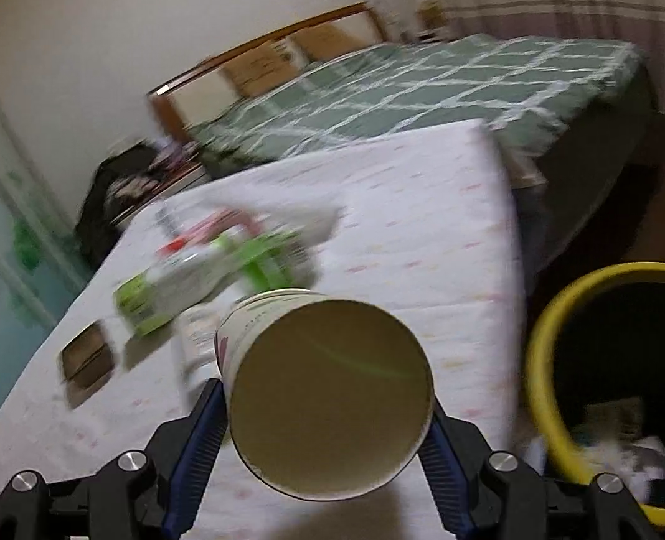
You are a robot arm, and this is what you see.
How do the spot at pixel [87, 94] and the spot at pixel [631, 283] compare, which is closer to the camera? -> the spot at pixel [631, 283]
Let me know the depth of the spot at pixel [111, 48]. [meters] -> 1.85 metres
the camera and the spot at pixel [596, 47] less than 0.6 metres apart? -> no
Which is farther out, the spot at pixel [280, 198] or the spot at pixel [272, 53]? -> the spot at pixel [272, 53]
What's the depth to the spot at pixel [190, 85] in meters? -> 2.14 metres
In the actual world, the spot at pixel [190, 85] is how far from the spot at pixel [272, 53] in meters? -> 0.58 metres
How far from the spot at pixel [111, 48] is the spot at pixel [631, 283] in meters? -> 2.71 metres
